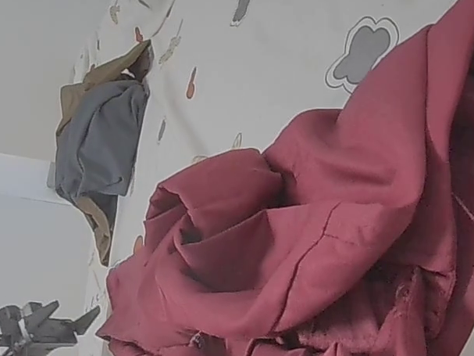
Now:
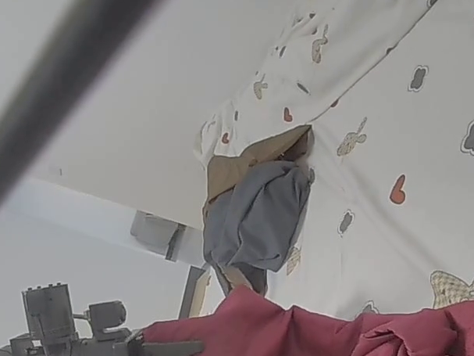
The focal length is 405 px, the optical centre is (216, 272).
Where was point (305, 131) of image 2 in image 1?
[146, 47]
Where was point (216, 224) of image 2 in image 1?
[63, 155]
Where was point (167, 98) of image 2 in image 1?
[36, 38]
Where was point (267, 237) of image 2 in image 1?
[107, 161]
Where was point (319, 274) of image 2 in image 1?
[145, 189]
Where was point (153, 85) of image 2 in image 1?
[20, 26]
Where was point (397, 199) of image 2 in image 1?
[189, 95]
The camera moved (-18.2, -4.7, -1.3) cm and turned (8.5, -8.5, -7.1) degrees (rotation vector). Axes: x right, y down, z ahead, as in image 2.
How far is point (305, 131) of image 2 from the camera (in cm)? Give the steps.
Match in image 1: (146, 47)
Lens distortion: too large to triangulate
Estimated depth ≈ 91.0 cm
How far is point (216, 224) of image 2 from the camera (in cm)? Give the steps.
Match in image 1: (63, 155)
Lens distortion: too large to triangulate
Estimated depth ≈ 92.9 cm
